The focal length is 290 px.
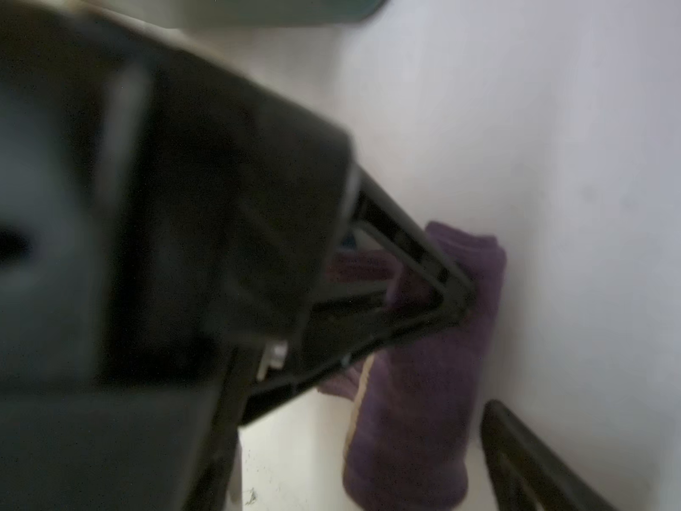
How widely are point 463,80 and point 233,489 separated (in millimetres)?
145

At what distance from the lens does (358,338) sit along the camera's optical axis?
87mm

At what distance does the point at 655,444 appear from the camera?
76 millimetres

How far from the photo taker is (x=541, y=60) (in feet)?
0.271

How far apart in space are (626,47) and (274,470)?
0.311 metres

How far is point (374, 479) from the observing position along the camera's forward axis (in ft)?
0.332

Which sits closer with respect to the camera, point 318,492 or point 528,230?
point 528,230

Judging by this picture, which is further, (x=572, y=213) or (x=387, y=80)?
(x=387, y=80)

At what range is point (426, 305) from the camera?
0.313 ft

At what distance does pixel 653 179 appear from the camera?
69 millimetres

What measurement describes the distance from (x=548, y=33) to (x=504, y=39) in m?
0.013

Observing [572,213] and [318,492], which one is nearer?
[572,213]

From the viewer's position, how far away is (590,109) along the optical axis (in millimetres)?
76

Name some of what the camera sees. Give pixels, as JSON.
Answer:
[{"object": "sock", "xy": [416, 421]}]

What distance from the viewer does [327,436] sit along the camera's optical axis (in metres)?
0.187

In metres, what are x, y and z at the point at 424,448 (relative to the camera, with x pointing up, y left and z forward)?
(-0.064, -0.030, 0.099)

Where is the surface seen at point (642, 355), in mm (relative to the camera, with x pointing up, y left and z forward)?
(-27, -88, 76)

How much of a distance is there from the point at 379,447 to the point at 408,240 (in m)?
0.074
